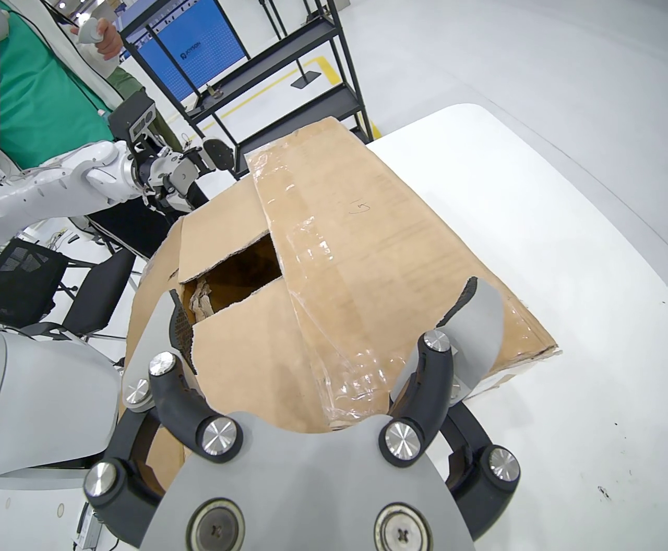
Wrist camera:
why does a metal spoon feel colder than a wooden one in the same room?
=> metal conducts heat away from your hand faster than wood does.
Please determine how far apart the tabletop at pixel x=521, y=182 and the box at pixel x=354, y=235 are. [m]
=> 0.291 m.
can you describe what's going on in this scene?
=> a gripper is held over a worn cardboard box with an opening in its top, sitting on a white table. another robot arm is off to the left near a person in green, and there's a black shelving unit and a blue screen in the background.
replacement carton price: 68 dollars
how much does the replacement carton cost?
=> 68 dollars
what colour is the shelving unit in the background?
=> black
